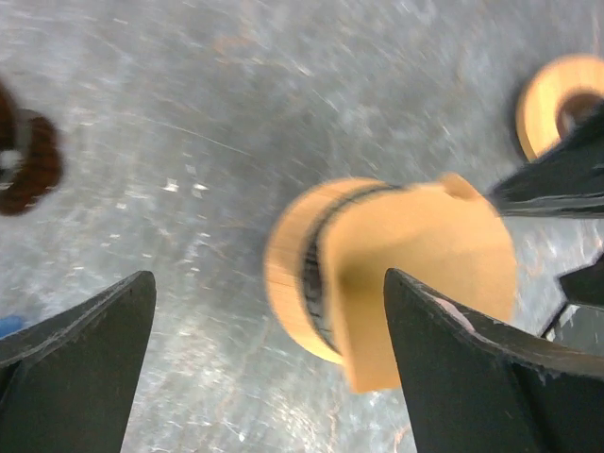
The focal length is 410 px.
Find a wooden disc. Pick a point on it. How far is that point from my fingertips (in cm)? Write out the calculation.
Where the fingertips would meet: pixel (267, 278), depth ≈ 14.9 cm
Wooden disc: pixel (573, 84), depth ≈ 37.0 cm
Forward = object depth − fingertip depth = 37.0 − 14.9 = 22.1 cm
Right of the fingertips ≈ 27.7 cm
Down from the fingertips ≈ -15.0 cm
Total distance = √(forward² + right² + down²) = √(22.1² + 27.7² + (-15.0)²) = 38.5 cm
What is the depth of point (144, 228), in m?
0.355
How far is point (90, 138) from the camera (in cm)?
35.4
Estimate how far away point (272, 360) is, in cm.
36.0
